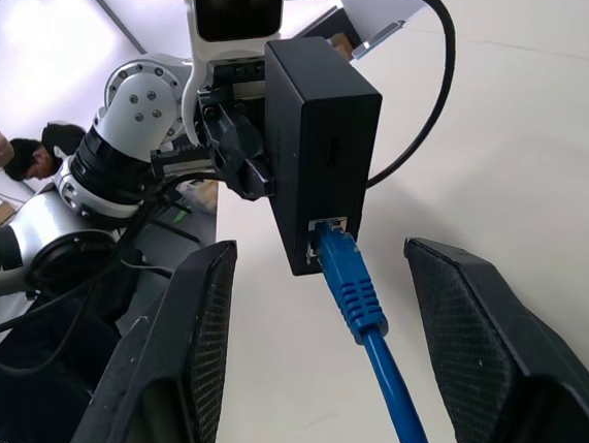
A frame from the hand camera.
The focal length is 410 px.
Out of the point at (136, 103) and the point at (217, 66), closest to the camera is the point at (217, 66).
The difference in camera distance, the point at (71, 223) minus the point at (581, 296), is 3.3 inches.
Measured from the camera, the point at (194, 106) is 7.8 inches away.
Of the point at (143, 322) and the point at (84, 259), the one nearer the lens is the point at (143, 322).
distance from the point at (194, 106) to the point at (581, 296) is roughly 8.2 inches
